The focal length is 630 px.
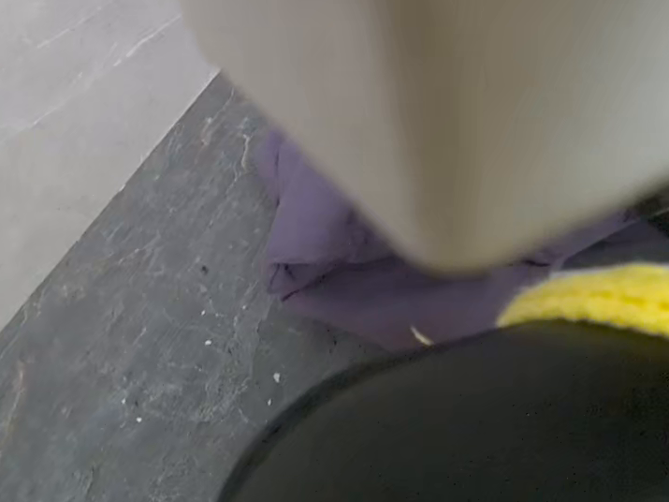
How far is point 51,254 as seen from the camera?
23.57 inches

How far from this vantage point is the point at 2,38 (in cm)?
50.5

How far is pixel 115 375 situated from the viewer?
480 mm

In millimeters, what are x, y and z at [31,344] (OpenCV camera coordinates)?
(-278, 79, 541)

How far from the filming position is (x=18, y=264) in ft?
1.898

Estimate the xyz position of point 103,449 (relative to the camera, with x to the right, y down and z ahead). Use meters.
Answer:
(-0.172, 0.136, 0.446)

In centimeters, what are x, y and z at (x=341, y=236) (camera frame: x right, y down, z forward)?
(0.2, -0.9, 39.0)

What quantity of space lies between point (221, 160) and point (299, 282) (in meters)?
0.198

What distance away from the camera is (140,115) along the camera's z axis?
2.020 ft

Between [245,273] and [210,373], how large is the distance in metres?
0.076

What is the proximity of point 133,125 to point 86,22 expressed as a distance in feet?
0.342

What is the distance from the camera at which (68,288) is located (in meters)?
0.558

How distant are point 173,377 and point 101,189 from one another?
24.5 centimetres

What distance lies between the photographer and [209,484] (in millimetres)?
398

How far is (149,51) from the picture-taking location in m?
0.600

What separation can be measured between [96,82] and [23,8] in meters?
0.090

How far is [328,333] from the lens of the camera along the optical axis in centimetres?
41.8
